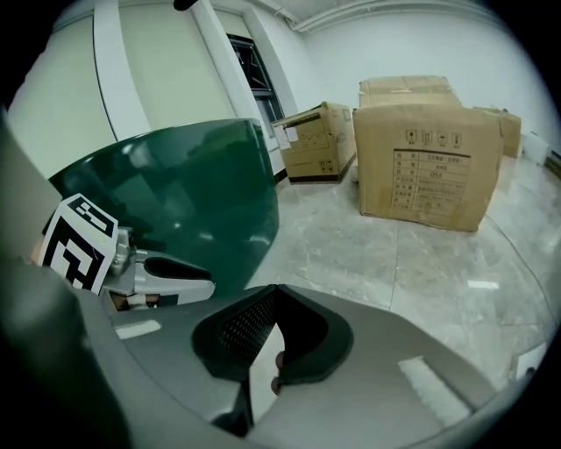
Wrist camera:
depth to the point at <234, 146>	33 centimeters
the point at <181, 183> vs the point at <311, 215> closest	the point at <181, 183>
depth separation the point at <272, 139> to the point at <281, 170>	19 centimeters
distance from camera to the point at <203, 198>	29 centimeters
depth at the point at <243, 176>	39 centimeters
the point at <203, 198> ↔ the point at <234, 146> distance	17 centimeters
